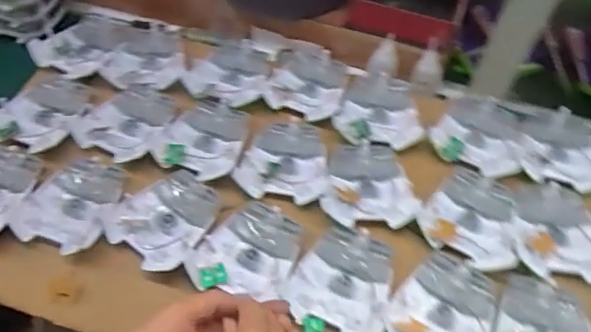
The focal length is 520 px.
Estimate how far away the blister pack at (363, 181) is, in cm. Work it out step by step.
Edge pixels: (319, 201), (420, 201)
Physical size ~ 11.2 cm
Size in the image = 420 - 319 = 101 px
Distance from the camera = focal length * physical size / size in the image = 520 * 11.2 / 101 = 57.7 cm
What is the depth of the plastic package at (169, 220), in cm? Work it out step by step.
Edge pixels: (210, 187), (142, 269)
Physical size ~ 11.2 cm
Size in the image = sqrt((210 - 142)**2 + (269 - 187)**2) = 107 px
Distance from the camera = focal length * physical size / size in the image = 520 * 11.2 / 107 = 54.4 cm
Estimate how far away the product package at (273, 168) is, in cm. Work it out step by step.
Edge pixels: (231, 173), (327, 173)
Physical size ~ 10.8 cm
Size in the image = 327 - 231 = 96 px
Distance from the camera = focal length * physical size / size in the image = 520 * 10.8 / 96 = 58.5 cm
